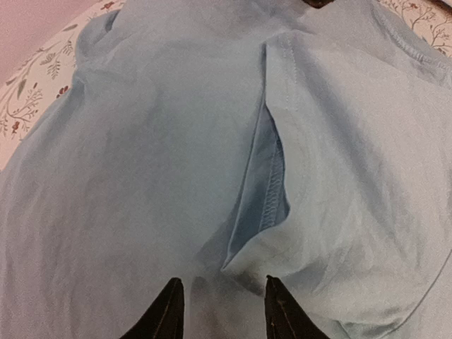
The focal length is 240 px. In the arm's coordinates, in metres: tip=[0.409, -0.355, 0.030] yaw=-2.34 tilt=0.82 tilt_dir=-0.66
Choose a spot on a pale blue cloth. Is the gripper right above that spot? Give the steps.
Pale blue cloth: pixel (224, 146)
Spot straight below the gripper: (230, 281)
Error right in the picture ≈ -0.003 m
Error up in the picture ≈ 0.079 m
Picture right, in the arm's axes = (cos(yaw), sin(yaw)) = (cos(-2.34), sin(-2.34)) = (-0.696, -0.718)
Picture up, in the arm's axes = (-sin(yaw), cos(yaw)) = (0.718, -0.696)
Move = error right × picture right + error up × picture up = -0.003 × (-0.696, -0.718) + 0.079 × (0.718, -0.696) = (0.059, -0.053) m
Target = tip + move = (0.409, -0.355) + (0.059, -0.053) = (0.468, -0.408) m
Distance to move = √(0.059² + (-0.053)²) = 0.079 m
Lined up (within 0.02 m)? 0.079 ≥ 0.02, so no
